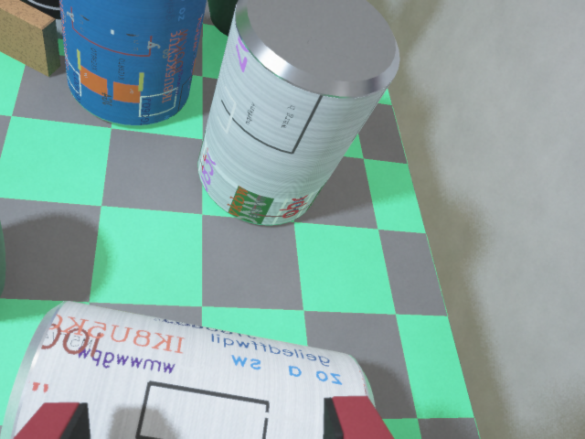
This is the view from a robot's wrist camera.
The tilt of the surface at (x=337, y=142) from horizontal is 90 degrees.
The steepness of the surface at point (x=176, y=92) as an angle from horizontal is 90 degrees.
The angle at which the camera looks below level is 54 degrees.
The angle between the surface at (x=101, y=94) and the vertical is 0 degrees.
